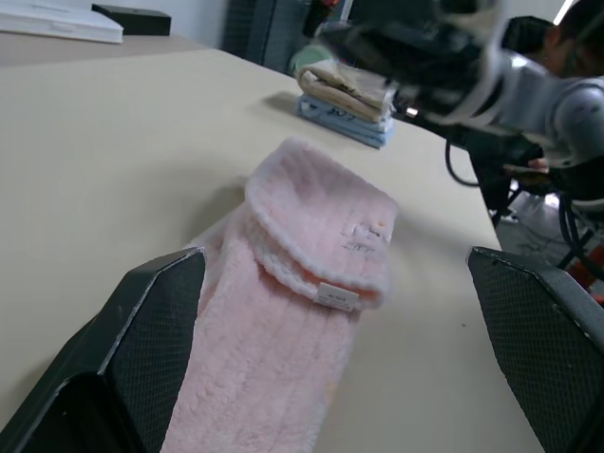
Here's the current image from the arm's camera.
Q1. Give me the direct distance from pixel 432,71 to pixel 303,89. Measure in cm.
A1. Roughly 38.9 cm in a straight line.

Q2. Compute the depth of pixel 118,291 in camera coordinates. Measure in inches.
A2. Estimated at 2.8 in.

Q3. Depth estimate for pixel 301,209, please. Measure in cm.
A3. 27.2 cm, roughly.

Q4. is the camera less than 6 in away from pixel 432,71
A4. nope

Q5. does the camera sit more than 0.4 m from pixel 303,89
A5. yep

